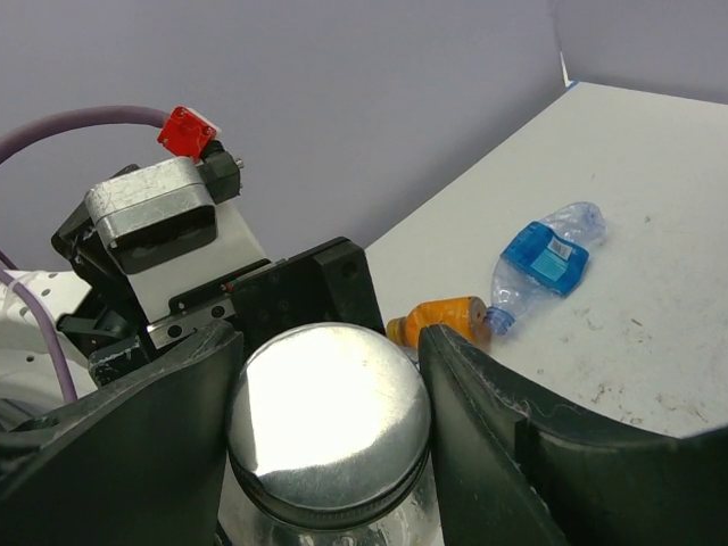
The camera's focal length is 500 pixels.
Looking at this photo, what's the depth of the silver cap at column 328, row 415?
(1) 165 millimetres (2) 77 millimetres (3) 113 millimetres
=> 3
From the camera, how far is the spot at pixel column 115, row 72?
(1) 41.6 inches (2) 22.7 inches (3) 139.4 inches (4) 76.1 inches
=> 2
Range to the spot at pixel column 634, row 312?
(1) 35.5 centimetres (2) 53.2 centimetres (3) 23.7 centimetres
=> 2
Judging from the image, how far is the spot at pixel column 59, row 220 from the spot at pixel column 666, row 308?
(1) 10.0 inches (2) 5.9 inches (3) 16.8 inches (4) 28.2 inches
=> 4
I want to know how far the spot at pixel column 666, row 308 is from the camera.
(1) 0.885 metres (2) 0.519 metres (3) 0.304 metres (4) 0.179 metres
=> 2
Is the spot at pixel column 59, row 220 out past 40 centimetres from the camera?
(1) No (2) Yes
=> 2
